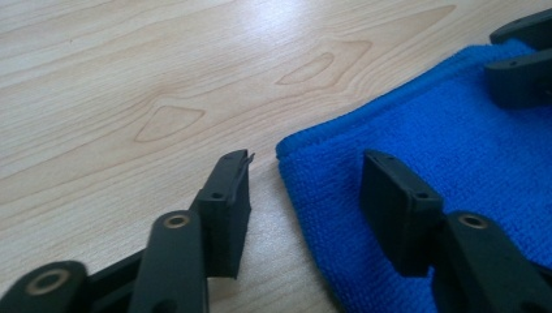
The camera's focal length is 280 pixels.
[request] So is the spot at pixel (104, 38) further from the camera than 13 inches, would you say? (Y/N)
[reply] N
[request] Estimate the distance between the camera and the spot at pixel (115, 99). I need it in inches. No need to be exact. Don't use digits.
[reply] five inches
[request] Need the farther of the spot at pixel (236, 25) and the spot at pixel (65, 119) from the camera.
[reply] the spot at pixel (236, 25)
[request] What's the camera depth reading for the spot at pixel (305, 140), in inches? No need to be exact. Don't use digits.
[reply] four inches
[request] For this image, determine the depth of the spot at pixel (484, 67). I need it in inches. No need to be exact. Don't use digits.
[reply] five inches
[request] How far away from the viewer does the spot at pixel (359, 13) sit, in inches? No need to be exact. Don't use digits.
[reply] seven inches
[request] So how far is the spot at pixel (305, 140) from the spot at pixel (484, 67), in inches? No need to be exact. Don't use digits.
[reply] three inches
